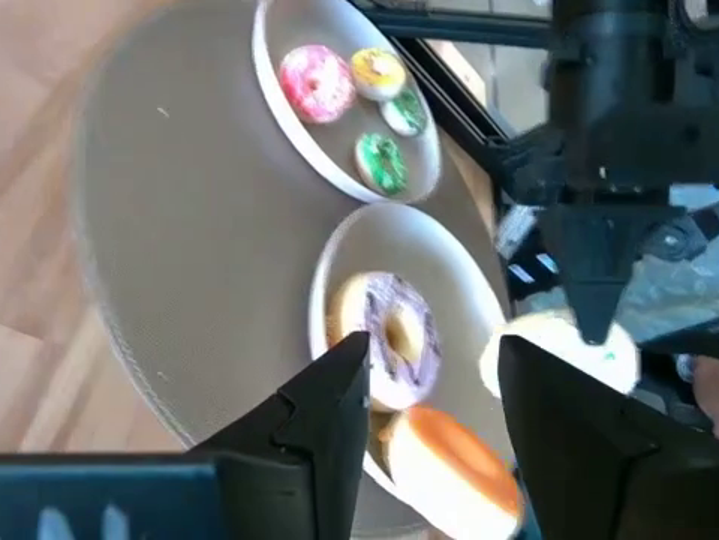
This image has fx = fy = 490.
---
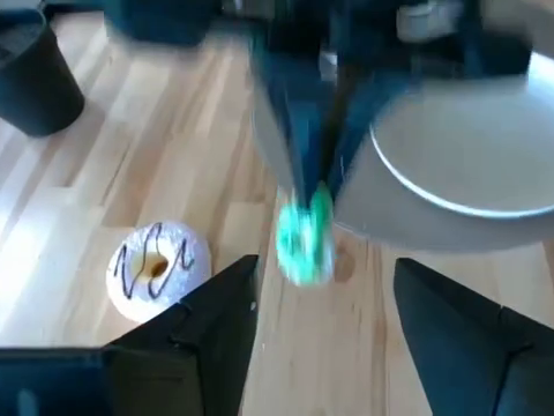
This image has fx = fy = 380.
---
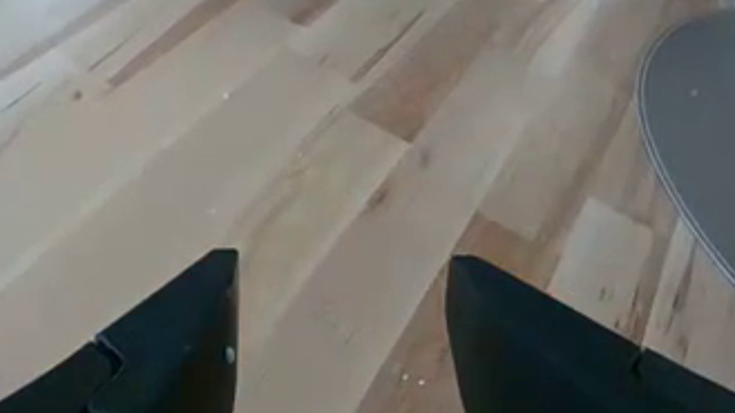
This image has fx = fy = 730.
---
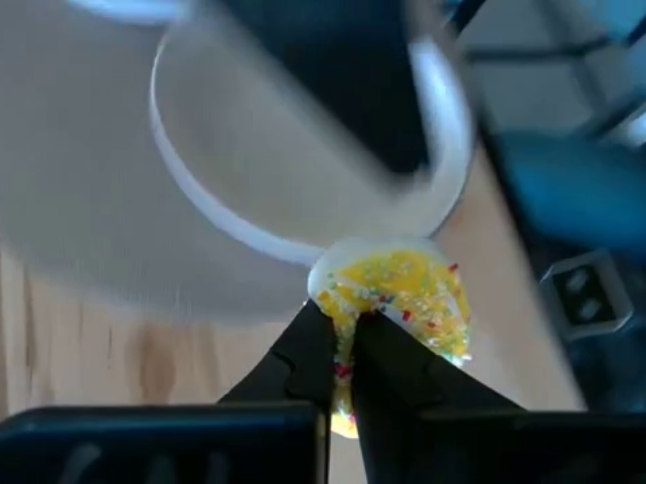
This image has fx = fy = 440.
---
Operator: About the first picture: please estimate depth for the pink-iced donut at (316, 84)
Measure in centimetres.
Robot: 35.1
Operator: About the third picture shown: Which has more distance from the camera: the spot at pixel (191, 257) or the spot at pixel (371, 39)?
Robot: spot at pixel (371, 39)
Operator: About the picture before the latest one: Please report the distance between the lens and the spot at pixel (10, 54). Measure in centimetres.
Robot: 35.5
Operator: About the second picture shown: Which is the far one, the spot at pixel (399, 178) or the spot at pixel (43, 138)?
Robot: spot at pixel (43, 138)
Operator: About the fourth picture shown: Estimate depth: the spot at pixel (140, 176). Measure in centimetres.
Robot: 25.6
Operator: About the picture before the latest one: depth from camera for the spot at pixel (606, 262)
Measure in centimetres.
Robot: 36.5
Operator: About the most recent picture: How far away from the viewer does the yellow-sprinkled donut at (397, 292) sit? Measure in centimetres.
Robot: 9.8
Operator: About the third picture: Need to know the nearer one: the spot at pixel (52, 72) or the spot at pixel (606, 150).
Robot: spot at pixel (52, 72)
